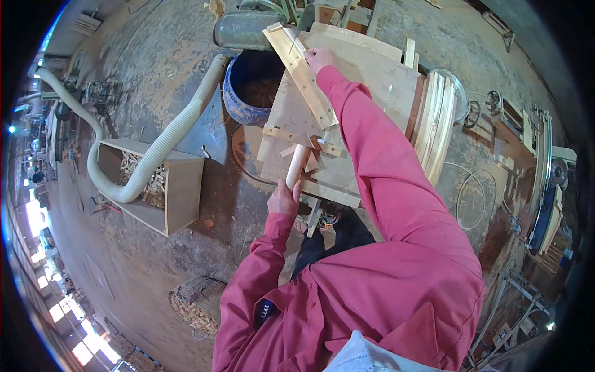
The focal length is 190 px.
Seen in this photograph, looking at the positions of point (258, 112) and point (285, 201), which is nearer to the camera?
point (285, 201)

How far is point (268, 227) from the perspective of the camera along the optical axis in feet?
1.729

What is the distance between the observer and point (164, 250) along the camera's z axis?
1776 mm

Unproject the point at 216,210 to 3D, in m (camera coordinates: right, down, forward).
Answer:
(-0.727, 0.208, 1.578)

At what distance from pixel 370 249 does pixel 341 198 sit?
33.7 centimetres

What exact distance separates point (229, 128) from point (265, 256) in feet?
4.172

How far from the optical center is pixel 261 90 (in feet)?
3.875

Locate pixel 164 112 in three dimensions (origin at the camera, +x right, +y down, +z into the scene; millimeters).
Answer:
(-1356, -755, 1477)

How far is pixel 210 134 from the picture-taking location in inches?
56.75

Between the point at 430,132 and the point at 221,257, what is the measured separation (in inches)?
73.18

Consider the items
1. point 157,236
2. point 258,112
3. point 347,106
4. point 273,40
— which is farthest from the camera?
point 157,236

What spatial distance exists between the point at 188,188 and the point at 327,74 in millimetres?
1270

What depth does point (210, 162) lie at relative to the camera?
4.901 ft

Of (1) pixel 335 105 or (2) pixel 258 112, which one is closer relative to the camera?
(1) pixel 335 105

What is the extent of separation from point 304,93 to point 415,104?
37.2 cm

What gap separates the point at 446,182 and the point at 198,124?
7.330ft

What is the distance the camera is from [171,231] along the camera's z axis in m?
1.136

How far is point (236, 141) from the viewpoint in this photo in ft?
4.693

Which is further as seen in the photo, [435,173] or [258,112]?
[258,112]

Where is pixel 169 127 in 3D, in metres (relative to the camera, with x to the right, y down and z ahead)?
(-0.814, -0.375, 0.960)

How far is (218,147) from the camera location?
146.0 cm

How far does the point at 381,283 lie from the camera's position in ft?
0.664

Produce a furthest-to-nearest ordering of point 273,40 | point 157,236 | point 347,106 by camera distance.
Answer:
point 157,236, point 273,40, point 347,106
